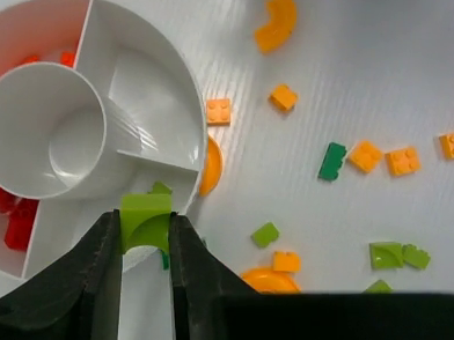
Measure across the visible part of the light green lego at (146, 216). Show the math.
Real span: about 1.7 cm
Edge pixels: (146, 194), (146, 244)
Apparent span = 244 - 194 = 50 px
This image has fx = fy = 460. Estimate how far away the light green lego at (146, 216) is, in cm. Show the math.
Depth = focal length * real span / apparent span = 460 * 1.7 / 50 = 15.6 cm
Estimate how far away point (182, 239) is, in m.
0.112
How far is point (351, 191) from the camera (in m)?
0.300
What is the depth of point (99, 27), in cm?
24.3
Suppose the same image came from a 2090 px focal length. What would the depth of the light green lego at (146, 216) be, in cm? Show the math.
Depth = focal length * real span / apparent span = 2090 * 1.7 / 50 = 71.1 cm
